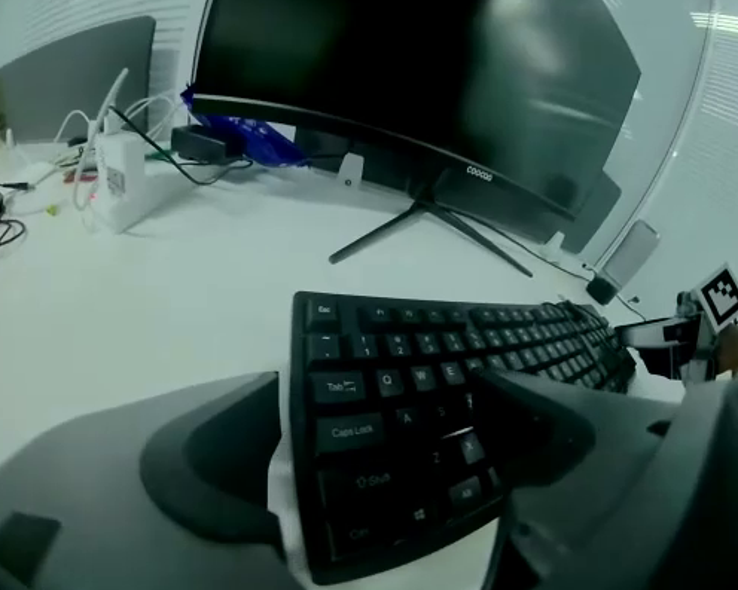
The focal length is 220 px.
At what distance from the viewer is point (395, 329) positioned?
0.127 metres

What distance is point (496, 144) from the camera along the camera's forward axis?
20.2 cm

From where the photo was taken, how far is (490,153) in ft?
0.687

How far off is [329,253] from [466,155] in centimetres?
18.7

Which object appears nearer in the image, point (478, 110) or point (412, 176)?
point (478, 110)

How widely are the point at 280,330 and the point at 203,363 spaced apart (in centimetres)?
5.5

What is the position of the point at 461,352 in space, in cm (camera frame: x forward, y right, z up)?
(12.7, 5.5, -3.5)

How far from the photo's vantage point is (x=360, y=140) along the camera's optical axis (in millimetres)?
176

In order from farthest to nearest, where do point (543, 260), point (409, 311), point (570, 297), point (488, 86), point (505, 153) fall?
point (543, 260), point (570, 297), point (505, 153), point (488, 86), point (409, 311)

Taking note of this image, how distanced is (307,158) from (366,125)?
0.441 ft

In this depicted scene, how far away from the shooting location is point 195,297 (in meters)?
0.148

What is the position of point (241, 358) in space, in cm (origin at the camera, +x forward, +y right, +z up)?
(13.3, -8.0, -4.2)

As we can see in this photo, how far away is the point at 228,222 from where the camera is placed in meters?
0.212

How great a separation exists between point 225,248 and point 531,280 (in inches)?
16.77

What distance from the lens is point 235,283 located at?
16.8cm

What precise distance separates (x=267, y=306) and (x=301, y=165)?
25.1 centimetres

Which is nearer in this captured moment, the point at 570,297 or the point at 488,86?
the point at 488,86

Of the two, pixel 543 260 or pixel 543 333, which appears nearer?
pixel 543 333

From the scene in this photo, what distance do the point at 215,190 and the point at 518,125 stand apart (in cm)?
39.0

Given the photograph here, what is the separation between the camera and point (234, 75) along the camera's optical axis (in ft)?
0.368

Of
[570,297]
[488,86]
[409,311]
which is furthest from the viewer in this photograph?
[570,297]

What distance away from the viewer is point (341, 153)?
31.8 centimetres

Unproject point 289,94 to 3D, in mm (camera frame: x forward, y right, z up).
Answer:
(135, -68, 160)
